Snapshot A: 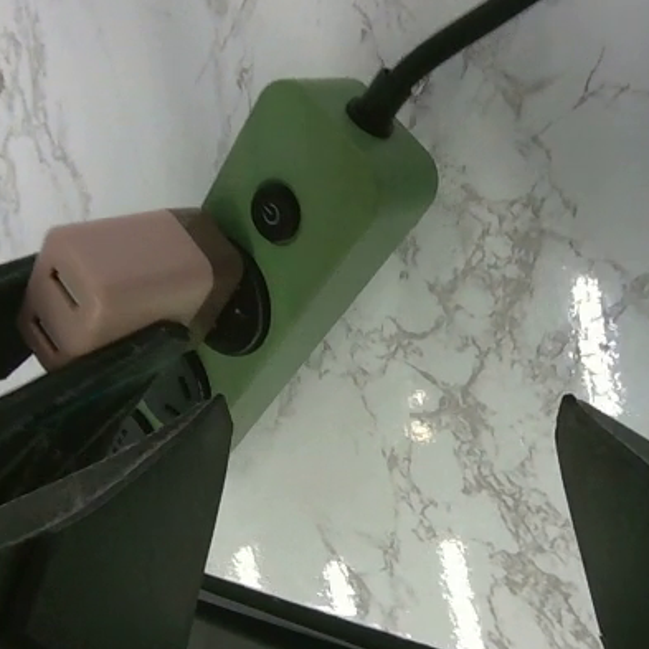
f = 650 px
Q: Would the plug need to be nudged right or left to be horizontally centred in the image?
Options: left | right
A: right
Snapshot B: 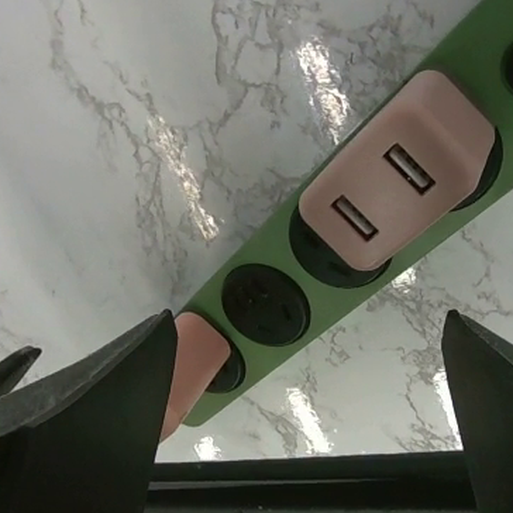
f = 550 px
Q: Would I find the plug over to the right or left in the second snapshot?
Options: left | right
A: right
